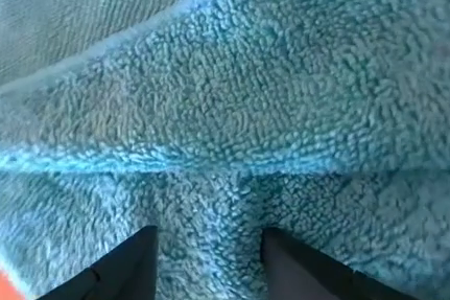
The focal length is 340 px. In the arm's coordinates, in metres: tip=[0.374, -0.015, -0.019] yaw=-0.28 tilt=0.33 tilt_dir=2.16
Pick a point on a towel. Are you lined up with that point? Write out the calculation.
Towel: at (303, 113)
Spot straight below the gripper: (217, 243)
Error right in the picture ≈ 0.024 m
Error up in the picture ≈ 0.040 m
Picture right, in the arm's axes = (cos(yaw), sin(yaw)) = (cos(-0.28), sin(-0.28)) = (0.961, -0.276)
Picture up, in the arm's axes = (-sin(yaw), cos(yaw)) = (0.276, 0.961)
Move = error right * picture right + error up * picture up = 0.024 * (0.961, -0.276) + 0.040 * (0.276, 0.961) = (0.034, 0.032) m
Target = tip + move = (0.374, -0.015) + (0.034, 0.032) = (0.408, 0.017) m
Distance to move = sqrt(0.034^2 + 0.032^2) = 0.047 m
Lined up (within 0.02 m)? 0.047 >= 0.02, so no
